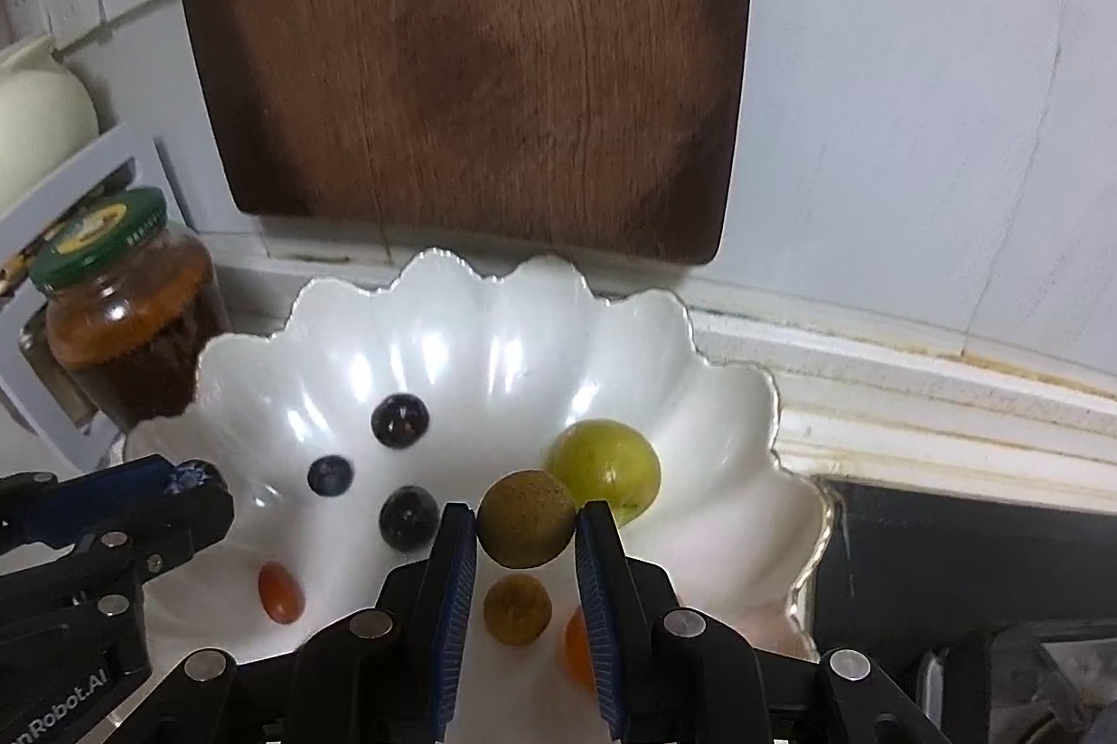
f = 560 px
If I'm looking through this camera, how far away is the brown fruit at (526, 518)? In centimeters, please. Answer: 11.4 centimeters, roughly.
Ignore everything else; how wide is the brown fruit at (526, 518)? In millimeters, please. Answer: Maybe 21 millimeters.
